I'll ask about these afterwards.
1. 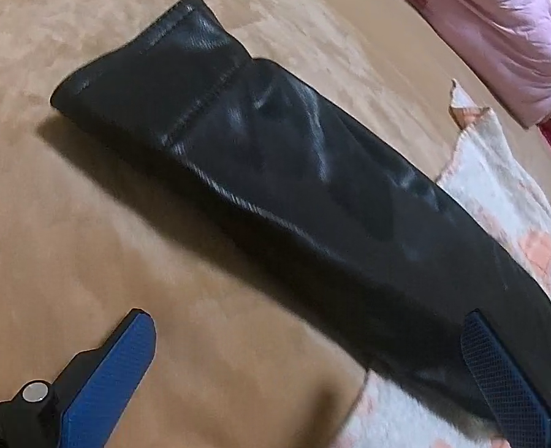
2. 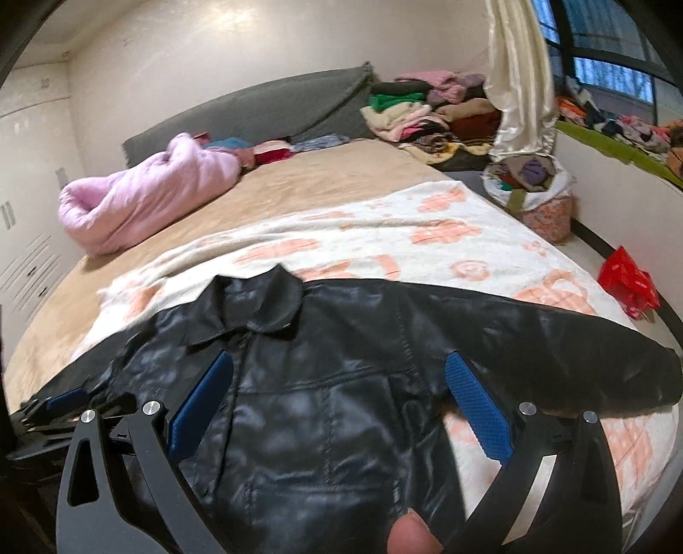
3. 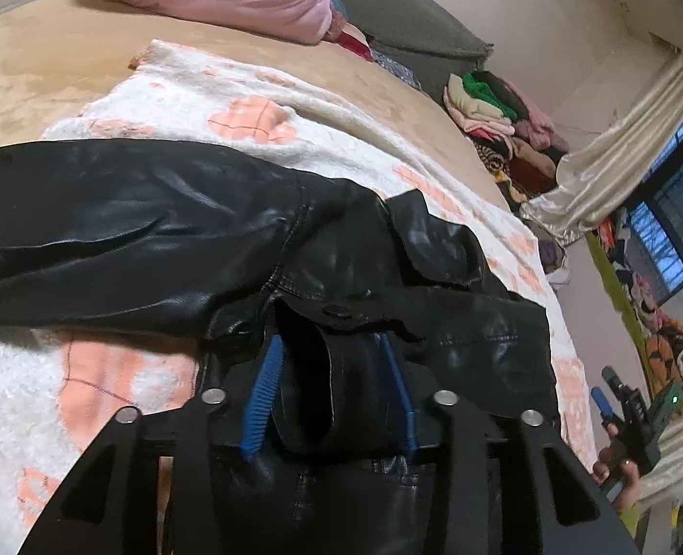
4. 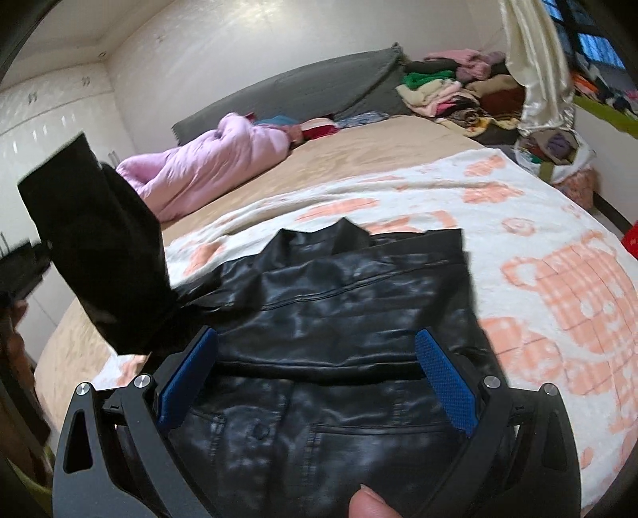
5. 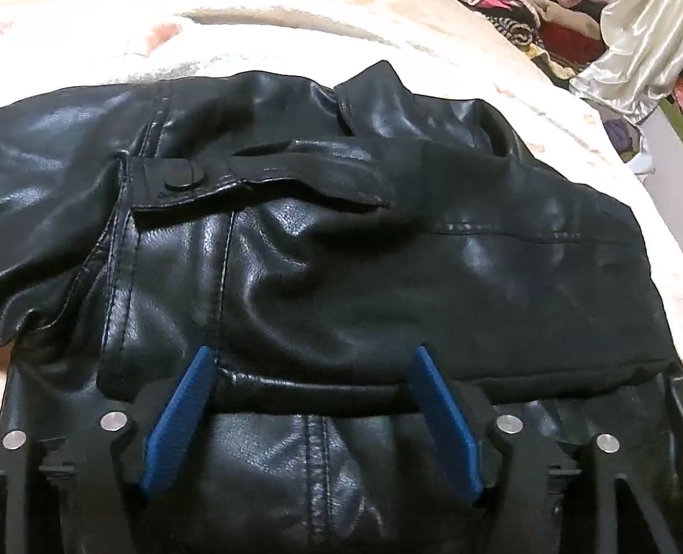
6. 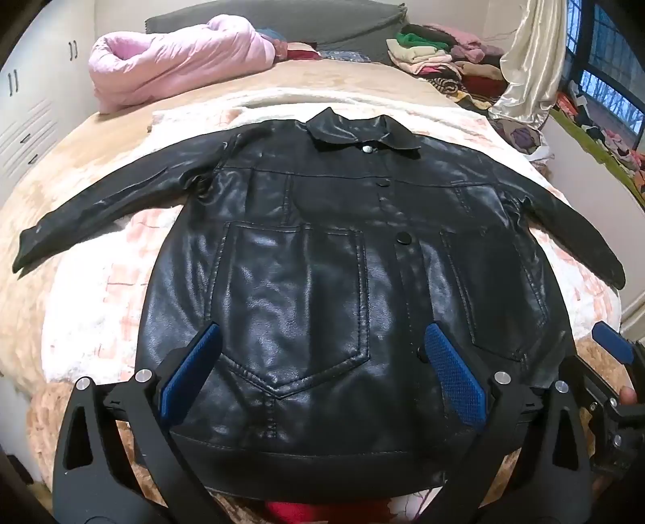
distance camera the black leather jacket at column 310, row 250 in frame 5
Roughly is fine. 5 inches.
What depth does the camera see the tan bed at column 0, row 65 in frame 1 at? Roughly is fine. 5 inches.
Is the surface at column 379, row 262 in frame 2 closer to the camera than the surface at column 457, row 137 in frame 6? Yes.
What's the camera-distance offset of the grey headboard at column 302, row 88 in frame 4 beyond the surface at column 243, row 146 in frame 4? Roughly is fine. 24 inches.
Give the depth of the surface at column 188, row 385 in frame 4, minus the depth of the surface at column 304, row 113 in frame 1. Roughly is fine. -4 inches.
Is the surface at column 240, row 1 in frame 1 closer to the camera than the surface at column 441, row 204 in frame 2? Yes.
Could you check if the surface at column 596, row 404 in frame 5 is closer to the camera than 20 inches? Yes.
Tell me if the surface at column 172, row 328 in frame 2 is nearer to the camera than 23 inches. Yes.
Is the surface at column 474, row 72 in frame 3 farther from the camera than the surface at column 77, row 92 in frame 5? Yes.
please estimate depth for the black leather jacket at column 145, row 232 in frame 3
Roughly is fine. 6 inches.
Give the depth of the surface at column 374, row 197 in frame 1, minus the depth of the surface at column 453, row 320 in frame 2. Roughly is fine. -3 inches.
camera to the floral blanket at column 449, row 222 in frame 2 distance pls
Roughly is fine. 20 inches.
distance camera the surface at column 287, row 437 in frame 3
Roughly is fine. 5 inches.
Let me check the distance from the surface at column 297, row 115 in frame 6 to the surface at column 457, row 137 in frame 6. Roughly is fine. 15 inches.
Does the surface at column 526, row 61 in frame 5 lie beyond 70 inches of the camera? No.
